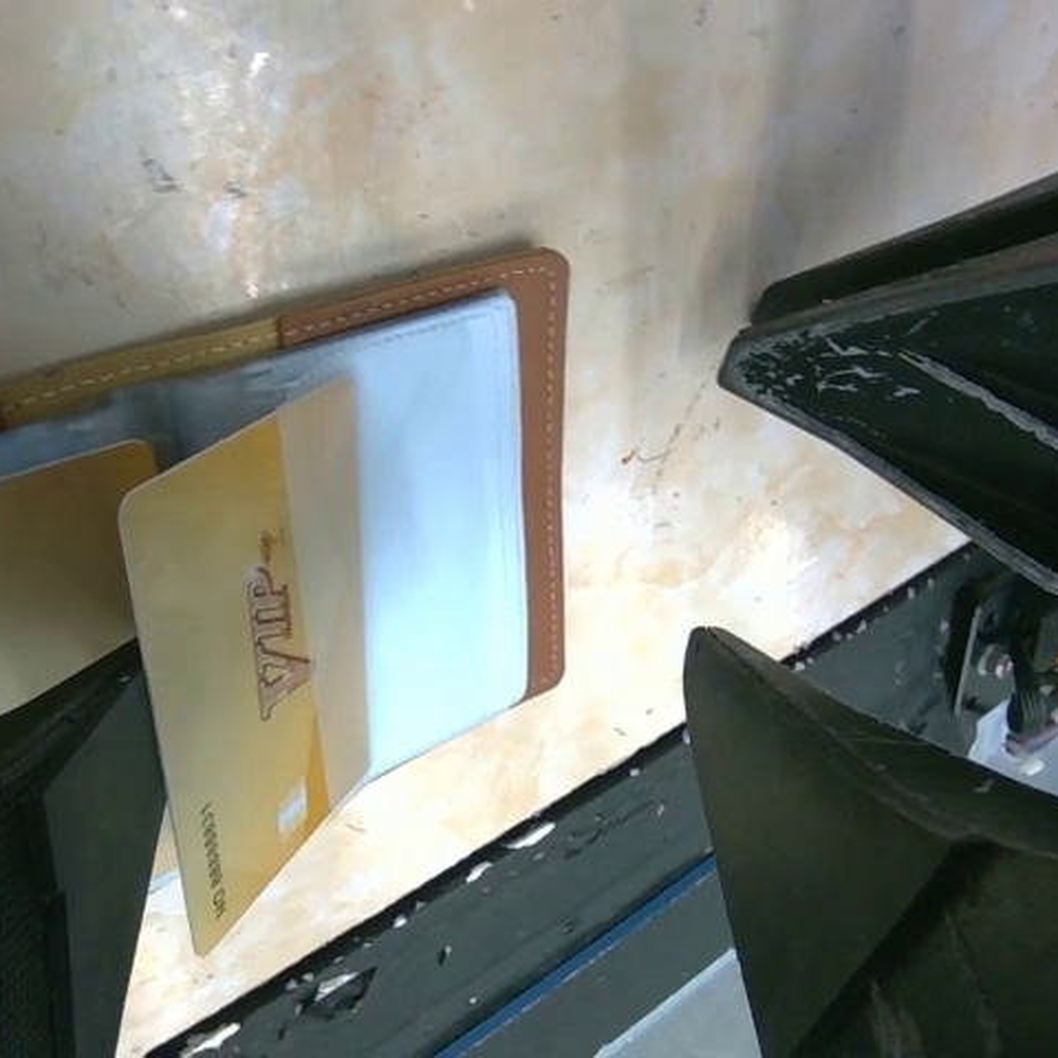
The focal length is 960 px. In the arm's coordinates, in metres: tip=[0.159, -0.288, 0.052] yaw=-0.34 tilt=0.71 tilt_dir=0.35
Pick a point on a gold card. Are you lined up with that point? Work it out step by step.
Gold card: at (239, 530)
Going straight down, the gripper lands at: (351, 586)
Offset right in the picture ≈ -0.023 m
Offset up in the picture ≈ 0.020 m
Picture right, in the arm's axes = (cos(yaw), sin(yaw)) = (cos(-0.34), sin(-0.34)) = (0.943, -0.333)
Picture up, in the arm's axes = (-sin(yaw), cos(yaw)) = (0.333, 0.943)
Move = offset right × picture right + offset up × picture up = -0.023 × (0.943, -0.333) + 0.020 × (0.333, 0.943) = (-0.015, 0.027) m
Goal = tip + move = (0.159, -0.288) + (-0.015, 0.027) = (0.144, -0.261) m
Length of the move = √((-0.015)² + 0.027²) = 0.031 m
Lined up (within 0.02 m)? 0.031 ≥ 0.02, so no
